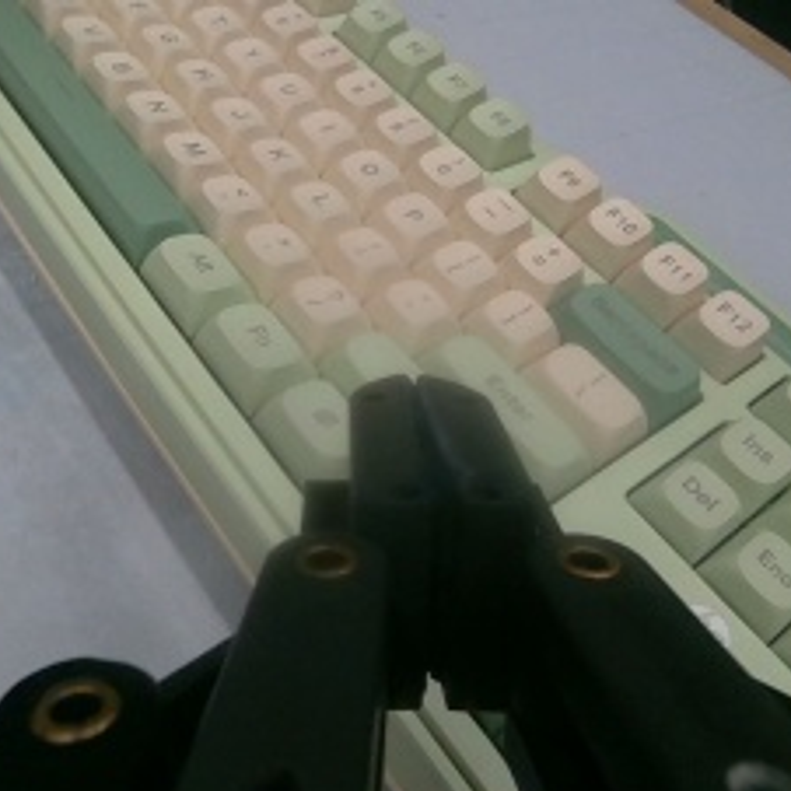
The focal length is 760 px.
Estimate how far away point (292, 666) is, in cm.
6.0
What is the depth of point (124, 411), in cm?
17.1
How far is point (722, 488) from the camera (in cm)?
15.5
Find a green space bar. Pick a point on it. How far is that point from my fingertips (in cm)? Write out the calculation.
Where the fingertips would meet: pixel (412, 464), depth ~ 11.2 cm
Green space bar: pixel (124, 190), depth ~ 17.4 cm
Ahead = object depth - fingertip depth = 17.4 - 11.2 = 6.2 cm
Right of the fingertips ~ -6.1 cm
Down from the fingertips ~ -5.9 cm
Straight-line distance = sqrt(ahead**2 + right**2 + down**2) = sqrt(6.2**2 + (-6.1)**2 + (-5.9)**2) = 10.5 cm
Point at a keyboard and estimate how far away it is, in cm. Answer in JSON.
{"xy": [309, 222], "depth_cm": 18.1}
